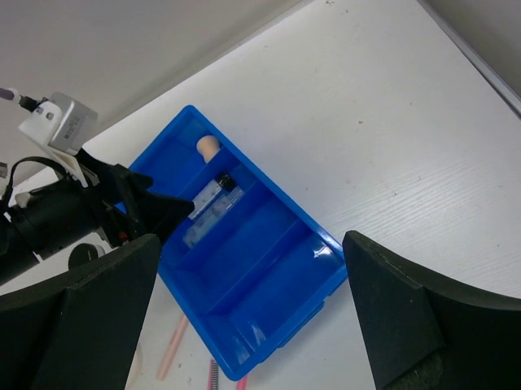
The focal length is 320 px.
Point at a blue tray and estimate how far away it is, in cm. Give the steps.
Location: (261, 272)
Edge pixels: (172, 293), (275, 184)
Size in the image = √((275 − 172)² + (293 − 184)²) = 150 px
Real size ≈ 19.2 cm
Depth = focal length × real size / size in the image = 320 × 19.2 / 150 = 41.0 cm
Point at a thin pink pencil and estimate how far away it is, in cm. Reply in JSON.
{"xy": [177, 335], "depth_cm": 48.4}
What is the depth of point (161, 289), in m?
0.519
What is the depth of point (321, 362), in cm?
40.7
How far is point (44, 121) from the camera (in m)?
0.257
